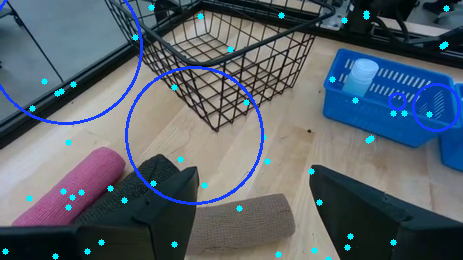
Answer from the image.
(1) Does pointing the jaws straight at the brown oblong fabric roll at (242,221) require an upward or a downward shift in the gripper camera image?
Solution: Down.
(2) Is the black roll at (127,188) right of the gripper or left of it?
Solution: Left.
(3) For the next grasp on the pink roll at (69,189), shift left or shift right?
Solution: Left.
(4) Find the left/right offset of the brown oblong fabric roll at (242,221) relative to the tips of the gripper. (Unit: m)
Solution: Left: 0.002m.
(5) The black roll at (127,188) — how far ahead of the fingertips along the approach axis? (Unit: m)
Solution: Approximately 0.096m.
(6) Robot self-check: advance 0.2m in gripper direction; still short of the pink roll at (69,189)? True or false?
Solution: False.
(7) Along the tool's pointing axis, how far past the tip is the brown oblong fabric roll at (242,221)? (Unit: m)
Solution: Approximately 0.072m.
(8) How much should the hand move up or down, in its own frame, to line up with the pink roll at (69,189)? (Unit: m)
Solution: Down: 0.069m.
